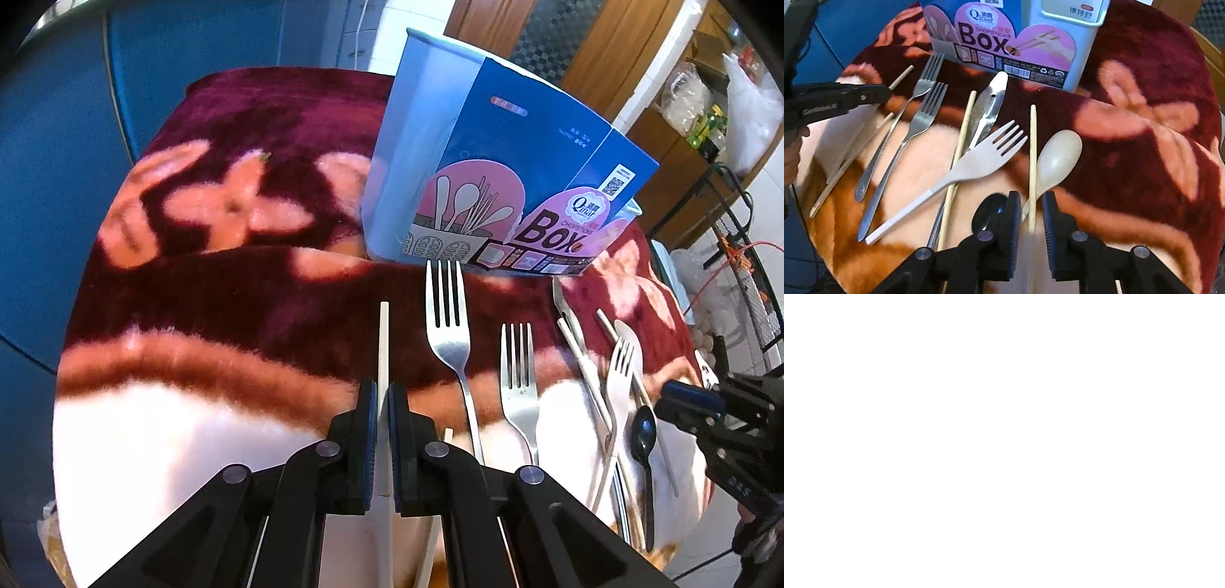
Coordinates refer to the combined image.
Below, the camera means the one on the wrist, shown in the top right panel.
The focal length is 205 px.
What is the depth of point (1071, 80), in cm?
18.9
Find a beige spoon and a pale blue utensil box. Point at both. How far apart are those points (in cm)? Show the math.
Beige spoon: at (1056, 157), depth ~ 15.6 cm
Pale blue utensil box: at (1029, 24), depth ~ 13.9 cm
Gap across the image ~ 10.5 cm
Depth gap = 15.6 - 13.9 = 1.7 cm
Total distance = sqrt(gap across the image**2 + depth gap**2) = sqrt(10.5**2 + 1.7**2) = 10.6 cm
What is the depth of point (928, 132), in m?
0.17
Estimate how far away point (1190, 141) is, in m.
0.17
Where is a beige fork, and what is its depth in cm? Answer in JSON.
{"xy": [980, 160], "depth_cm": 14.6}
